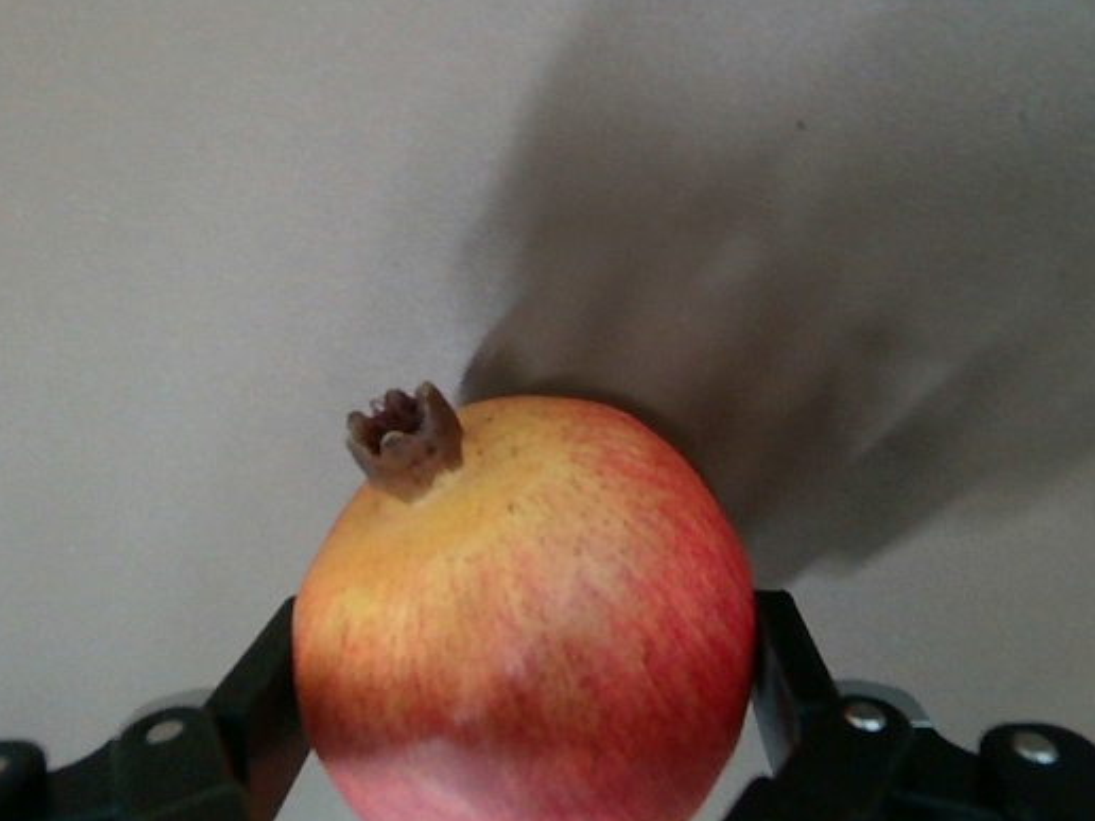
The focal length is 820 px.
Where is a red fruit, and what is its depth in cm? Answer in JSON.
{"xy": [527, 607], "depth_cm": 11.1}
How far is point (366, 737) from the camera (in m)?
0.113
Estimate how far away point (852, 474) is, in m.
0.149
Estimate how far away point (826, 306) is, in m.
0.138
